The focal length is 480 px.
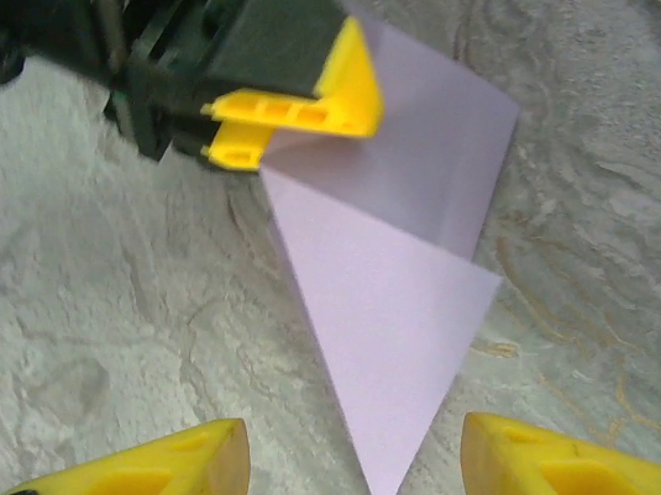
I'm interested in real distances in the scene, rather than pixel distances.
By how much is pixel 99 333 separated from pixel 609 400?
0.726ft

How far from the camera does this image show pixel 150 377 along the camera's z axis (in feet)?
0.701

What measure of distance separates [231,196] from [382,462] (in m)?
0.148

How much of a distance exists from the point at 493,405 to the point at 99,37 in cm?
18.4

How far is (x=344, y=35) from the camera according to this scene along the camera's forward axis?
16.6cm

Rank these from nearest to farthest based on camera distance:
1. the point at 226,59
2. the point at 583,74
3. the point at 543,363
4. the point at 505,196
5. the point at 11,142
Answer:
the point at 226,59
the point at 543,363
the point at 505,196
the point at 583,74
the point at 11,142

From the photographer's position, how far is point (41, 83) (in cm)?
32.6

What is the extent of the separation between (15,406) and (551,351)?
0.234 meters

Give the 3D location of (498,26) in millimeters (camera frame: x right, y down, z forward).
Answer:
(95, -125, 269)

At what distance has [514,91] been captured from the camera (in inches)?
9.72

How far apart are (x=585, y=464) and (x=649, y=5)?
0.283 metres

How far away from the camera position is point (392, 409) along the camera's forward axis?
0.172 metres

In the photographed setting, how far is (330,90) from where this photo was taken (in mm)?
160

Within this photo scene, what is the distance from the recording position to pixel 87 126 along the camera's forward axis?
29.8 cm

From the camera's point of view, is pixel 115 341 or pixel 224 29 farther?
pixel 115 341

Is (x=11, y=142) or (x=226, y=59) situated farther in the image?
(x=11, y=142)

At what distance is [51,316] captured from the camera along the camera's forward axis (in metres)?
0.240

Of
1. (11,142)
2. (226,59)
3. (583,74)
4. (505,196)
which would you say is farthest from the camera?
(11,142)

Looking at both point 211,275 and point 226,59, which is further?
point 211,275

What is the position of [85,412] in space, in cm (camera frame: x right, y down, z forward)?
(-10.6, 7.2, 21.1)

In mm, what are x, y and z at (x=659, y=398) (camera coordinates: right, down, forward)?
(121, 56, 170)

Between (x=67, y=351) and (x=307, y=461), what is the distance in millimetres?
127

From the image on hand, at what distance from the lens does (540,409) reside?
0.582 ft
